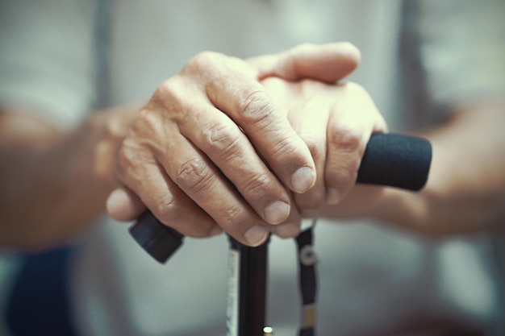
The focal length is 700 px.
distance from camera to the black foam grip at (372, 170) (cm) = 31.3
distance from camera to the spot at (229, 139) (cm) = 29.7
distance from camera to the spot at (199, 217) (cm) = 32.2
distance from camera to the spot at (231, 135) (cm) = 29.7
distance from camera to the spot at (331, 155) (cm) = 31.9
